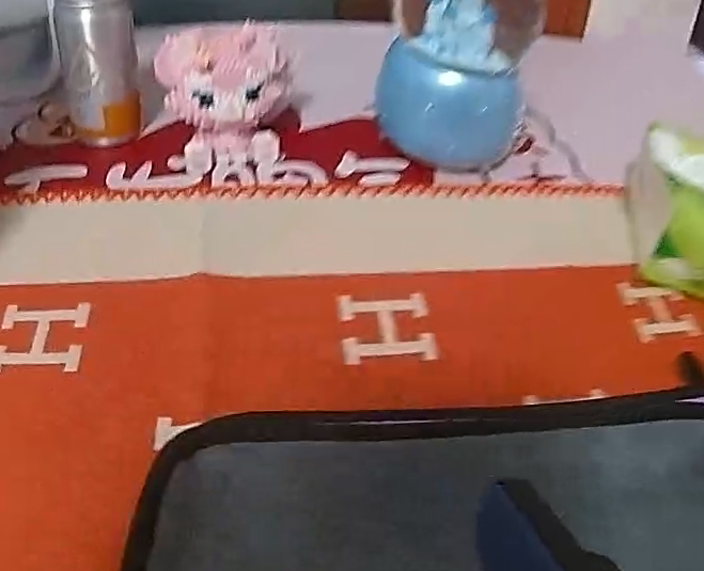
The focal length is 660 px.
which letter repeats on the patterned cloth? The letter H
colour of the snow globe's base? Light blue
Say the depth of the snow globe at (456,54). about 397 millimetres
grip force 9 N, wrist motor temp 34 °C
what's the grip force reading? The grip force is 9 N.
Is the camera closer to the point at (45,425) than to the point at (406,78)? yes
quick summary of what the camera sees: A table with an orange cloth patterned with Hs, a dark grey black-rimmed item in front, and a can, a pink toy, a blue-based snow globe and a green packet behind.
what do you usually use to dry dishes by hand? A tea towel
How far is the pink toy at (224,85) beyond the point at (315,447) as seen from the camera? about 110 millimetres
please estimate depth for the can at (94,54) about 374 millimetres
